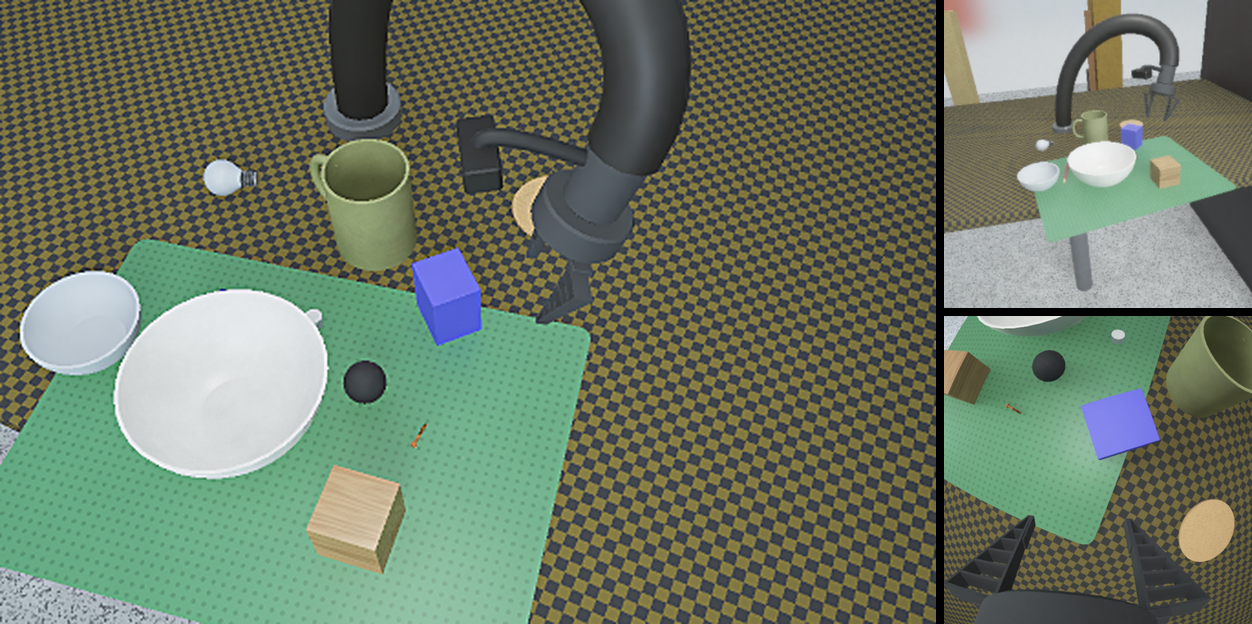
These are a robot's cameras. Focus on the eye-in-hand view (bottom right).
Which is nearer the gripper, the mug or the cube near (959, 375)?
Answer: Nearer: the mug
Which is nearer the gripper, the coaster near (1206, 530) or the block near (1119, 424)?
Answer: Nearer: the block
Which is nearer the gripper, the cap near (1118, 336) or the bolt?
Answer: Nearer: the bolt
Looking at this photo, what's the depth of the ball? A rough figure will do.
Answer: Depth: 0.18 m.
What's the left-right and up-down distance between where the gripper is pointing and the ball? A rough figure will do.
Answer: The move is 0.04 m left and 0.12 m up.
